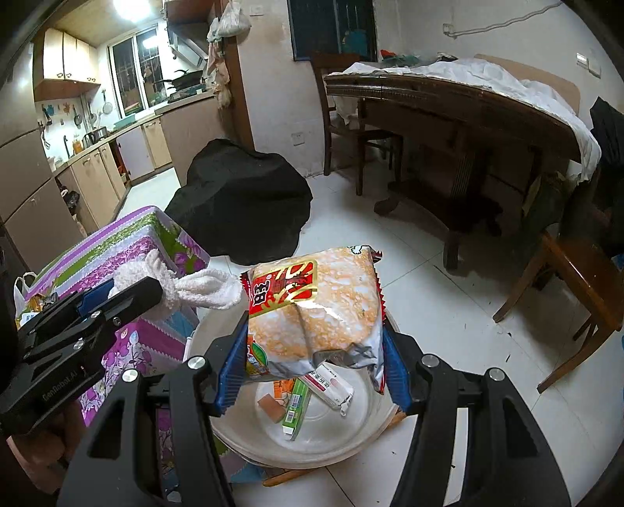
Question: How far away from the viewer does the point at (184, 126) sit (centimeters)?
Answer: 128.0cm.

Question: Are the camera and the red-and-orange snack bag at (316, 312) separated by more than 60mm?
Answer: Yep.

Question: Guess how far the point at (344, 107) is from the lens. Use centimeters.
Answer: 90.0cm.

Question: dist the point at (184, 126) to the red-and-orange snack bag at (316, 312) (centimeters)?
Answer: 175.5cm.

